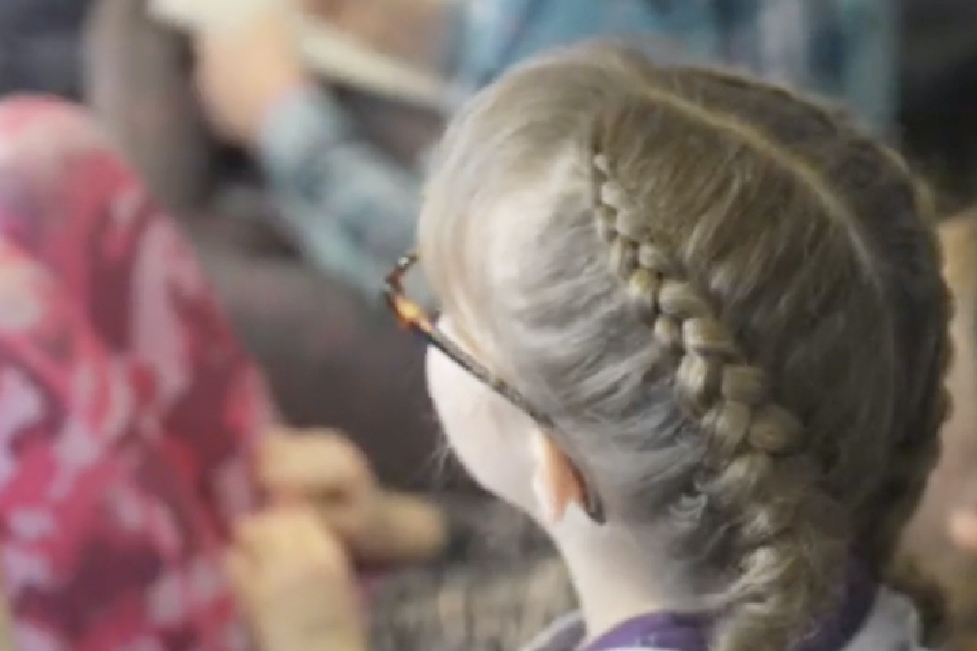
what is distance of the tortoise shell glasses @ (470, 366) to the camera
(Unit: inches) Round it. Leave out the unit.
41
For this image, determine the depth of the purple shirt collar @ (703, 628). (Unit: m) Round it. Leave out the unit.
1.07
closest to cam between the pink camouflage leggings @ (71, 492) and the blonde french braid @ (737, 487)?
blonde french braid
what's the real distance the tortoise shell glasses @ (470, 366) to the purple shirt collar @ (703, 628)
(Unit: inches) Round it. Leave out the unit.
5
